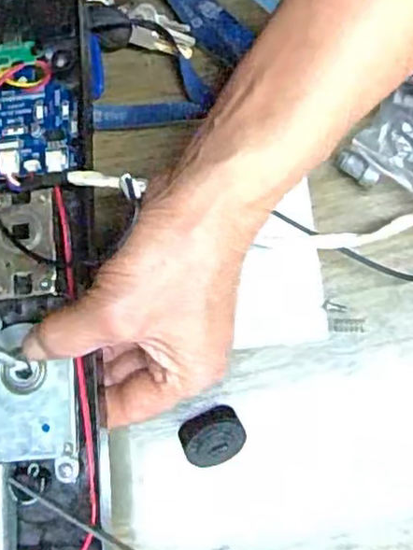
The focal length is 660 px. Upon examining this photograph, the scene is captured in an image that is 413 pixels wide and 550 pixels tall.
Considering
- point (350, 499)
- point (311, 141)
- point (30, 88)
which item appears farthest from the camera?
point (350, 499)

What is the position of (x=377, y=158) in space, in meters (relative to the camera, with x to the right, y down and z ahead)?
(0.098, -0.067, 0.380)

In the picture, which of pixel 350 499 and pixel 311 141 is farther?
pixel 350 499

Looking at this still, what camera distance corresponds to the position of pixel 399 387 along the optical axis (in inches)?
15.33

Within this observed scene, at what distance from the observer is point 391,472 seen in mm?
383

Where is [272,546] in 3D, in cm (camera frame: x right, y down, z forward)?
(3.6, 15.0, 37.7)

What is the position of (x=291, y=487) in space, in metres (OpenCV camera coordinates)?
(0.047, 0.119, 0.382)

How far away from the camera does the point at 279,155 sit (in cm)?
26.1

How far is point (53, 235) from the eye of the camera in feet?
1.064

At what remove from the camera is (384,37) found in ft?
0.845

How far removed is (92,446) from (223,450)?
0.083 metres

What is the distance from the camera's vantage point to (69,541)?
31.8 cm

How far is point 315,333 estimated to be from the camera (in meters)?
0.390

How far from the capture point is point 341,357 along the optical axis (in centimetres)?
38.9

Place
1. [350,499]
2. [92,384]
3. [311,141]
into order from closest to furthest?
[311,141]
[92,384]
[350,499]

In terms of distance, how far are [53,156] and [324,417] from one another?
0.211 meters

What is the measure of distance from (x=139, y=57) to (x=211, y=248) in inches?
7.66

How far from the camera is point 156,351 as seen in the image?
294 millimetres

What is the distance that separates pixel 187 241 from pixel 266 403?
15.6 centimetres

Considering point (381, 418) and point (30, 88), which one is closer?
point (30, 88)

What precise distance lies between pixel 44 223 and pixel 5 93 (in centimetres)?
7.8

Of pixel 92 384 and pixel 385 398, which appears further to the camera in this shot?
pixel 385 398

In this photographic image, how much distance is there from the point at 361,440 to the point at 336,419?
0.017 meters
